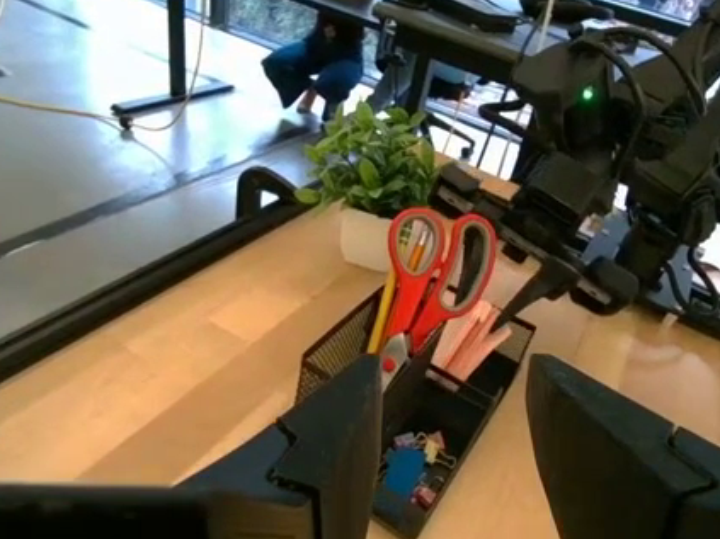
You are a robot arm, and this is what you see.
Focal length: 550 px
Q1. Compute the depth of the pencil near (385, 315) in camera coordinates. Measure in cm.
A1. 37.1 centimetres.

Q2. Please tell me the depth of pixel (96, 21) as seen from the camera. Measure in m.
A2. 3.968 metres.

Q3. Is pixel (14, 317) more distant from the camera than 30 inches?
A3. Yep.

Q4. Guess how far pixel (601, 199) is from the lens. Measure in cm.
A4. 41.3 centimetres.

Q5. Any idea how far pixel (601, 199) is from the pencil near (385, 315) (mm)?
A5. 192 millimetres.

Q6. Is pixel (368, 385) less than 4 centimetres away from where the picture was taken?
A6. Nope.

